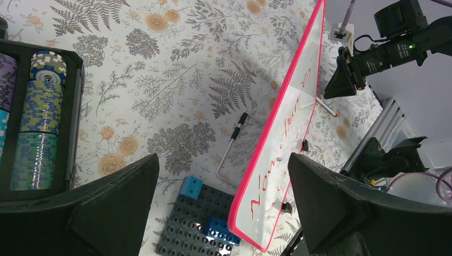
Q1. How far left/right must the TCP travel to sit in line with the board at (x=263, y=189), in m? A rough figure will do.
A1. right by 0.05 m

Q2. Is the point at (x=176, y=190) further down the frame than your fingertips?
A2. yes

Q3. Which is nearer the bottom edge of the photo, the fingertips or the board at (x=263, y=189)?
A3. the board at (x=263, y=189)

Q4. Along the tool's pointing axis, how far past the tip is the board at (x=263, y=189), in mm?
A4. roughly 40 mm

